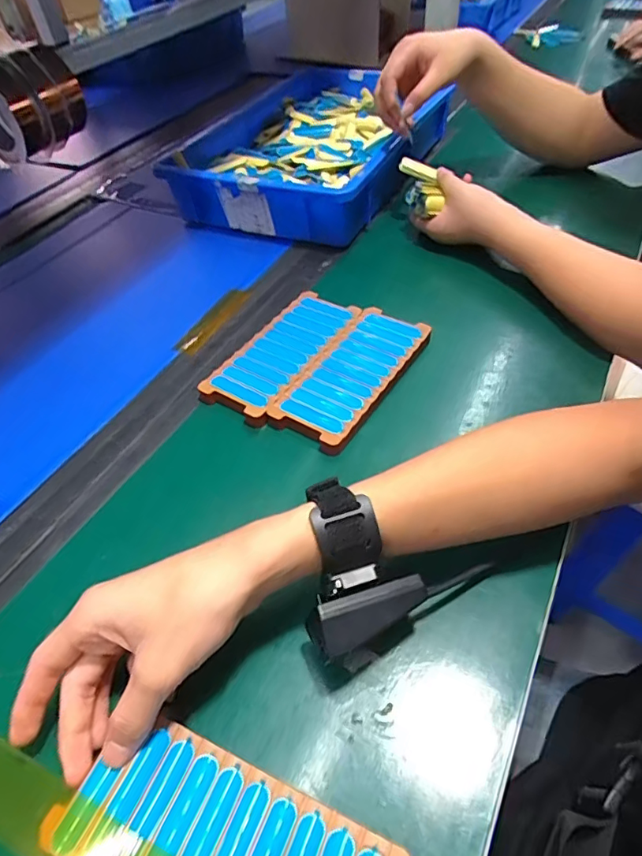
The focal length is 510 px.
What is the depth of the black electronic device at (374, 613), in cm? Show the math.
Opposite edges: (314, 644), (416, 573)
True size ≈ 7.0 cm
Size in pixels = √((416 - 314)² + (644 - 573)²) = 124 px
Depth = focal length · true size / size in pixels = 510 · 7.0 / 124 = 28.8 cm
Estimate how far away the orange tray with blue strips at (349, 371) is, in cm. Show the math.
Opposite edges: (424, 323), (322, 451)
True size ≈ 15.3 cm
Size in pixels = √((424 - 322)² + (451 - 323)²) = 164 px
Depth = focal length · true size / size in pixels = 510 · 15.3 / 164 = 47.6 cm
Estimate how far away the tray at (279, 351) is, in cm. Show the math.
Opposite edges: (200, 395), (360, 309)
True size ≈ 17.9 cm
Size in pixels = √((360 - 200)² + (395 - 309)²) = 182 px
Depth = focal length · true size / size in pixels = 510 · 17.9 / 182 = 50.2 cm
